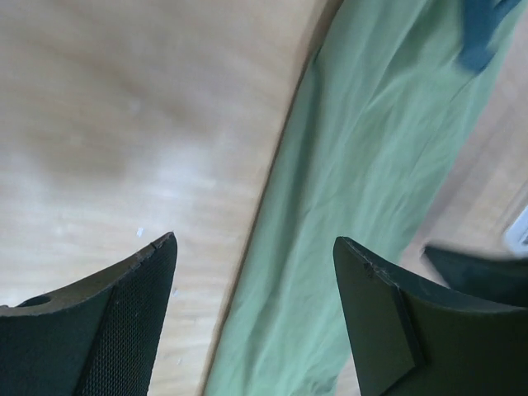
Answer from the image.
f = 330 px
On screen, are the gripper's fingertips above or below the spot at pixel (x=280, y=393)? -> above
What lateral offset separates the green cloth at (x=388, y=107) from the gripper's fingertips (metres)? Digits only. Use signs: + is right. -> 0.10
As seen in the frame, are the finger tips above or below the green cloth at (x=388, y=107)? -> below
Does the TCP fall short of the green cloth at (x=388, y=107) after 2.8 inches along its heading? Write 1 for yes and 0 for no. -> 1
